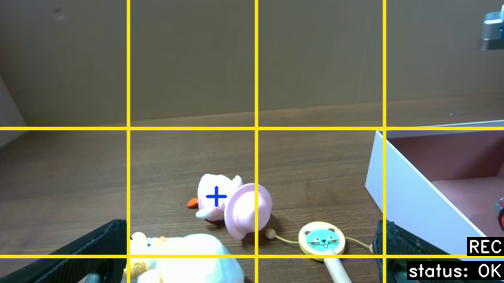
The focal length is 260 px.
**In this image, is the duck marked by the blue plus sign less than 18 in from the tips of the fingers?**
Yes.

